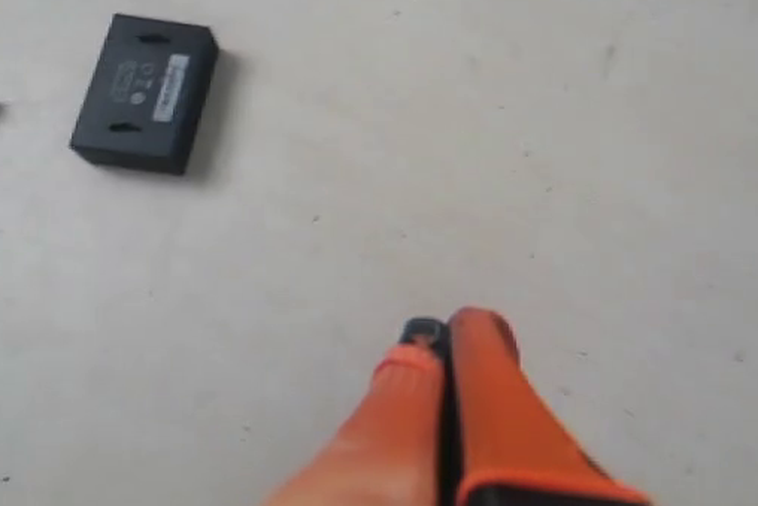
Quick one: is the box under 4.3 inches wide?
(1) Yes
(2) No
1
Compute the real length of the box.
(1) 3.3 inches
(2) 6.0 inches
1
